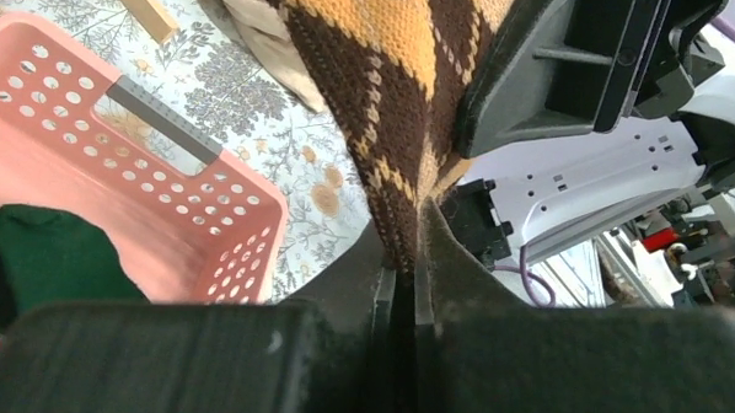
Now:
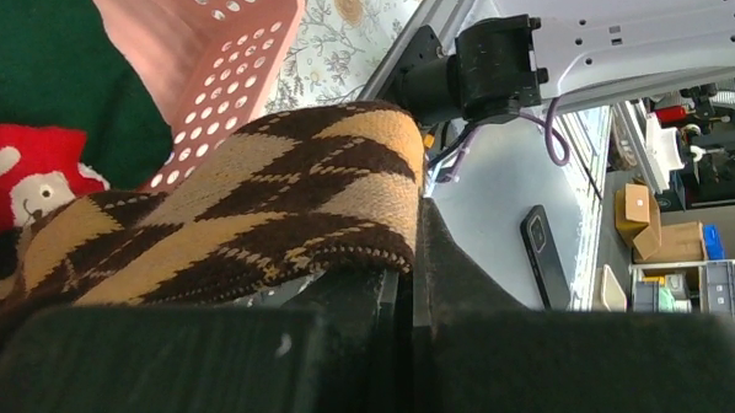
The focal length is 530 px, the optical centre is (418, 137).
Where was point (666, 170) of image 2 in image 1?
[667, 294]
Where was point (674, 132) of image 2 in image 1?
[661, 254]
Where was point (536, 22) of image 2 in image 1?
[491, 184]
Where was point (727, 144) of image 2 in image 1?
[714, 255]
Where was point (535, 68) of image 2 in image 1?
[499, 223]
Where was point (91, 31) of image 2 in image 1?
[108, 266]
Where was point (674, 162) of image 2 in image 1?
[672, 285]
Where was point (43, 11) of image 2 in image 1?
[71, 256]
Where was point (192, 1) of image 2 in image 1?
[191, 223]
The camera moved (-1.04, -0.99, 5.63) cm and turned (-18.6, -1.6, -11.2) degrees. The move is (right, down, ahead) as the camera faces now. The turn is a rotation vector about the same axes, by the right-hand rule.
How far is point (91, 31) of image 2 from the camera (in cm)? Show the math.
In image 1: (108, 266)
Lens distortion: small
With the camera's turn undone = (108, 266) rotated by (18.6, 1.6, 11.2) degrees = (128, 32)
Shift in x = 128 − 91 = 37 px
Pixels from centre = 128 − 418 = -290 px
Depth = (focal length × move right − pixels from centre × move ahead) ÷ shift = (530 × (-1.04) − (-290) × 5.63) ÷ 37 = (-551.2 − (-1632.7)) ÷ 37 = 1081.5 ÷ 37 = 29.2 cm
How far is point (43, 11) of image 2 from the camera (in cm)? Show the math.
In image 1: (71, 256)
Lens distortion: small
With the camera's turn undone = (71, 256) rotated by (18.6, 1.6, 11.2) degrees = (92, 15)
Shift in x = 92 − 43 = 49 px
Pixels from centre = 92 − 418 = -326 px
Depth = (focal length × move right − pixels from centre × move ahead) ÷ shift = (530 × (-1.04) − (-326) × 5.63) ÷ 49 = (-551.2 − (-1835.38)) ÷ 49 = 1284.18 ÷ 49 = 26.2 cm
